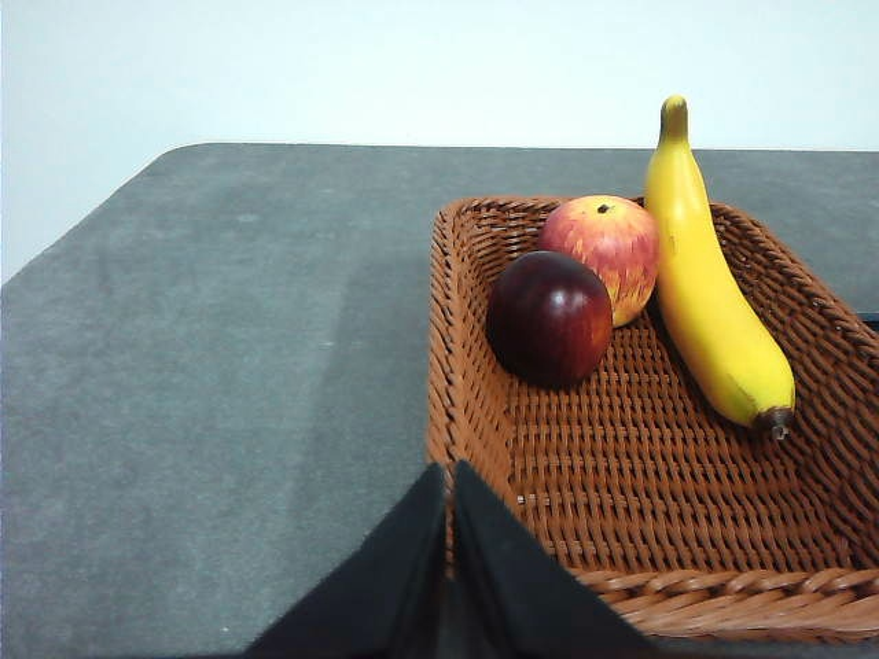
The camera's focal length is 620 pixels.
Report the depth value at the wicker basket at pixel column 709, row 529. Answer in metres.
Around 0.254 metres.

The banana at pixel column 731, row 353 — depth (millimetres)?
Around 295 millimetres.

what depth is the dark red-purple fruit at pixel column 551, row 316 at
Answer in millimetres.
Around 297 millimetres.

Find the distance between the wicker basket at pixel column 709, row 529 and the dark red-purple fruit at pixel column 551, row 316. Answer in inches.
Around 4.4 inches.

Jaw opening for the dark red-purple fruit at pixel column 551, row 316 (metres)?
Around 0.064 metres.

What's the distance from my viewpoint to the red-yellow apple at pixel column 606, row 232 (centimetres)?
Around 34.0 centimetres.

